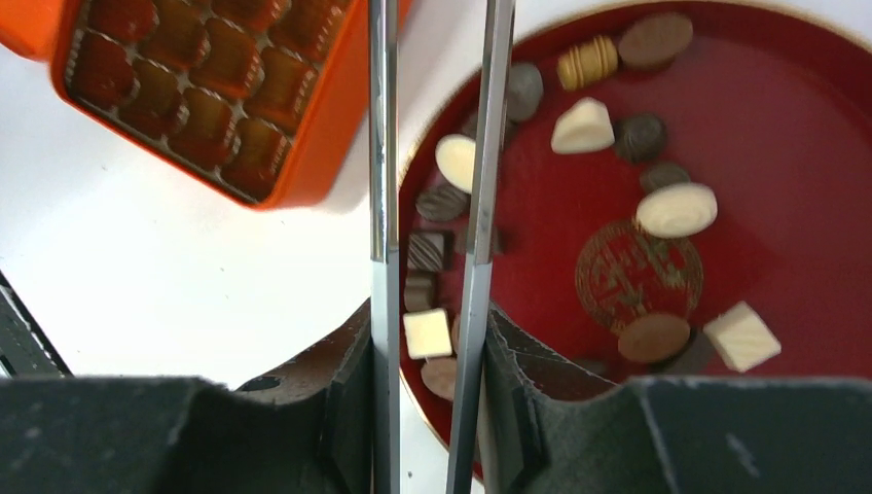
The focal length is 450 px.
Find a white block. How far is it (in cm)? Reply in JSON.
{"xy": [746, 344], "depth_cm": 23.3}
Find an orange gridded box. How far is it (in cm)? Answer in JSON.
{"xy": [225, 81], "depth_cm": 28.5}
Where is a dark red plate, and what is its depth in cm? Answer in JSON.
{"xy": [761, 97], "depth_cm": 24.1}
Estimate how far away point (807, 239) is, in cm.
24.0
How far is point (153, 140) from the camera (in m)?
0.272
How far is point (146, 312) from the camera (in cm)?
34.8
